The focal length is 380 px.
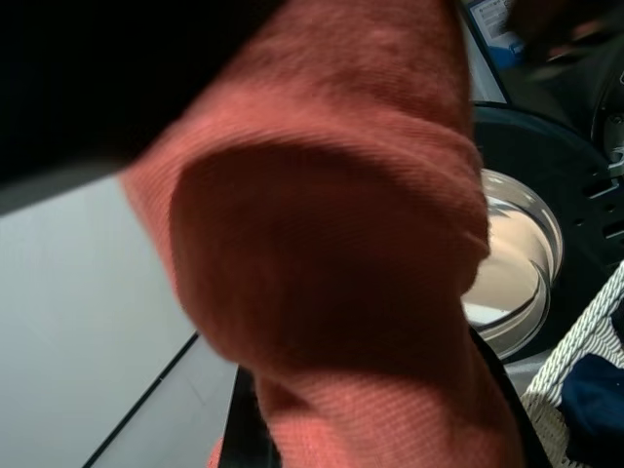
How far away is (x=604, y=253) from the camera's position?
1.512 feet

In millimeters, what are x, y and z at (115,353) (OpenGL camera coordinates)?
(-891, -518, -1713)

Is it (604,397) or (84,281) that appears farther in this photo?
(84,281)

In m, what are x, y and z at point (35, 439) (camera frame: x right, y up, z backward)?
(-1.152, -0.833, -1.567)

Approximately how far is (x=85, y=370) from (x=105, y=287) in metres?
0.370

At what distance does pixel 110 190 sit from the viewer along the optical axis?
5.448ft

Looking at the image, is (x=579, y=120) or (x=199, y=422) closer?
(x=579, y=120)

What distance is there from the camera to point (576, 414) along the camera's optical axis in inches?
13.65

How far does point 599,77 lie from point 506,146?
0.106 m

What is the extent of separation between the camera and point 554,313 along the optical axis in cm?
51.7

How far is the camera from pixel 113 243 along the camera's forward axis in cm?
168.2

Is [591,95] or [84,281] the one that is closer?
[591,95]

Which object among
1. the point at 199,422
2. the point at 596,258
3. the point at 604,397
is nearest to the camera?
the point at 604,397

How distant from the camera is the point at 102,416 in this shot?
1700 millimetres

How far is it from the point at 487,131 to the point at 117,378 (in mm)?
1861

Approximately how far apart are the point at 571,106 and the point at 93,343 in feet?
6.118

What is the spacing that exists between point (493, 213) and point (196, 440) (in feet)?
4.304

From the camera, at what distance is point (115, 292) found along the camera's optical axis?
169.9 centimetres

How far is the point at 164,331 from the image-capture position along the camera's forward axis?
1823mm

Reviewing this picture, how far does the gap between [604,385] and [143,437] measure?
1.693m

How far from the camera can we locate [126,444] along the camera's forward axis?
1597mm

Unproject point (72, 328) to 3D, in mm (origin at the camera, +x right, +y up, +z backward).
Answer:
(-1027, -382, -1617)

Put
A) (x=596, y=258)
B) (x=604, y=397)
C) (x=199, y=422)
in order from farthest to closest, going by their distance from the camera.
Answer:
(x=199, y=422) > (x=596, y=258) > (x=604, y=397)
